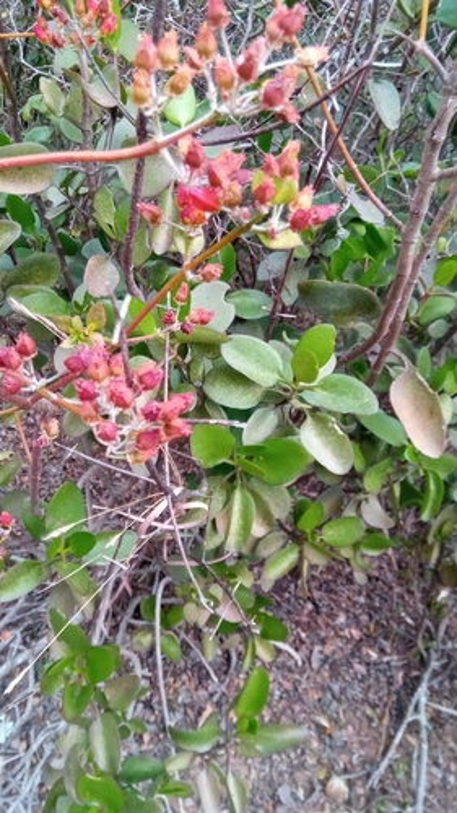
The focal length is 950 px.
Measured from the camera, the farther of the brown stem at pixel 189,269 and the dry stick at pixel 348,158 is the dry stick.
Measured from the camera, the farther of the pink flower cluster at pixel 126,404 and the green leaf at pixel 418,412 is the green leaf.
Measured from the camera, the farther of point 410,405 and point 428,308 is point 428,308.
Point 423,413 has a depth from the camera of 598 mm.
